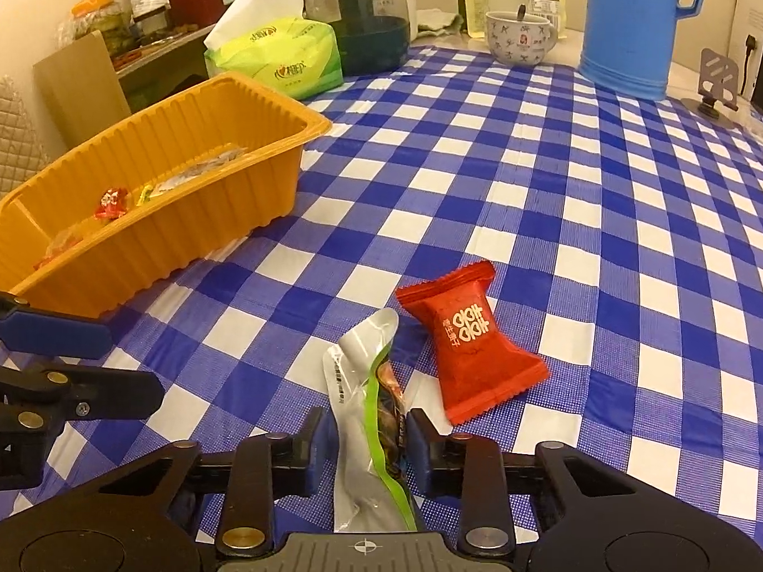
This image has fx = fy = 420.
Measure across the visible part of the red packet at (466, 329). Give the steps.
True size ≈ 6.2 cm
Opposite edges: (440, 277), (502, 402)
Size in pixels = sqrt((502 - 440)^2 + (402 - 277)^2) = 140 px
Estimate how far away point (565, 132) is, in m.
0.320
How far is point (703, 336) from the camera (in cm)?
17.8
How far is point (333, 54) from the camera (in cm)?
39.1
